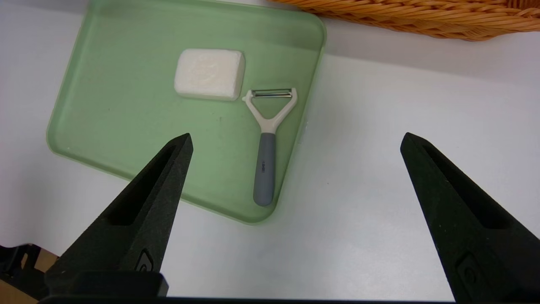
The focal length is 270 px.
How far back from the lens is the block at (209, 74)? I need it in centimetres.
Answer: 34.0 centimetres or so.
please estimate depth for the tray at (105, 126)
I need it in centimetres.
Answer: Depth: 40.4 centimetres.
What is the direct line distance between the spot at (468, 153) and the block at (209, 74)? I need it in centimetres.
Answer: My estimate is 30.6 centimetres.
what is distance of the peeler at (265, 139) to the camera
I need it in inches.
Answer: 12.8 inches, roughly.
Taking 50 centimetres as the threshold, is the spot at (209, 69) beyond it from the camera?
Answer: no
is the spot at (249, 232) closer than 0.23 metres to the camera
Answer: no
